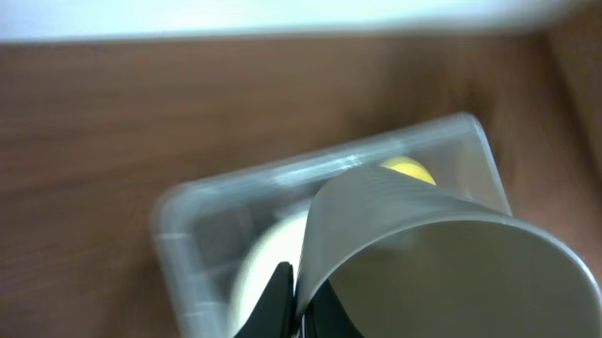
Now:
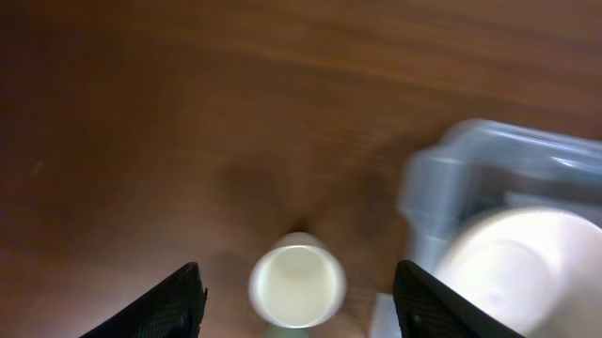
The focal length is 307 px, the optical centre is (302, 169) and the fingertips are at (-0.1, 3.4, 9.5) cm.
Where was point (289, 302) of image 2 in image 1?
out of view
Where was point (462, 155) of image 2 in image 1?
[177, 226]
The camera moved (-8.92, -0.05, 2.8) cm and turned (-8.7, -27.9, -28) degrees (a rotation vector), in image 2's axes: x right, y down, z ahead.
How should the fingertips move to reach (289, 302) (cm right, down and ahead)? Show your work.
In image 1: out of view, so can't triangulate
Depth by eye ≈ 27.9 cm
Right of the camera ≈ -1.3 cm
Down from the camera ≈ 12.2 cm
From the fingertips = (right, down, depth) - fingertips = (-1.3, 12.2, 27.9) - (-0.1, 3.4, 9.5) = (-1.2, 8.8, 18.4) cm
Between the fingers? no
